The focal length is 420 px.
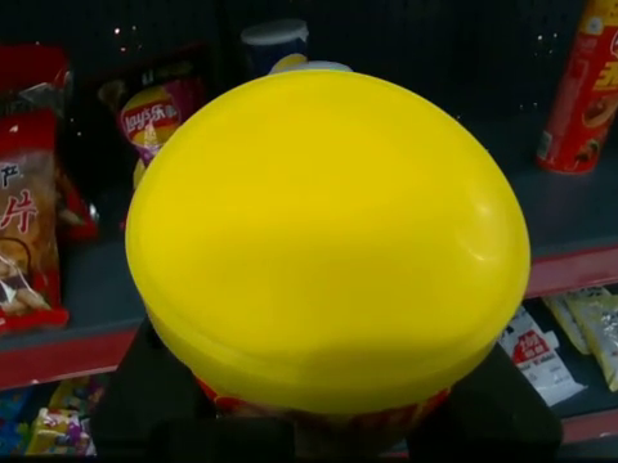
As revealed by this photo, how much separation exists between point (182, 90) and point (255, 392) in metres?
0.508

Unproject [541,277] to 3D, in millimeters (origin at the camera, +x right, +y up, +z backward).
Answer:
(221, -44, -424)

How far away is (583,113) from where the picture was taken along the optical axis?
1.702 feet

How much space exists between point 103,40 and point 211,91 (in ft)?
0.477

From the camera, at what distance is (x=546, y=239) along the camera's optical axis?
449 mm

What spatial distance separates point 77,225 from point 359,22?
446 mm

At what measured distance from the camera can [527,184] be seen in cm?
54.1

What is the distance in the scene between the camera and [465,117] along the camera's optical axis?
0.664 m

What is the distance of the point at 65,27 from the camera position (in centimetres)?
48.5

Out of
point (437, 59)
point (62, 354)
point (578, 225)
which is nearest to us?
point (62, 354)

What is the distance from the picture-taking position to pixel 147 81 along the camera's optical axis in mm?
499

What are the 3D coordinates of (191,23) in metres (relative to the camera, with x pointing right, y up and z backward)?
(-0.147, 0.259, -0.513)

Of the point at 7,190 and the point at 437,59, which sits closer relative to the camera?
the point at 7,190

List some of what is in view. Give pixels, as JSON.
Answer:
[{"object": "yellow lid", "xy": [326, 238]}]

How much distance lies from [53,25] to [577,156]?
65.6 centimetres

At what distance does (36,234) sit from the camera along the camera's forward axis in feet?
1.366

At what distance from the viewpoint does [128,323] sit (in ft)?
1.264

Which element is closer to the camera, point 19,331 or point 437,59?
point 19,331
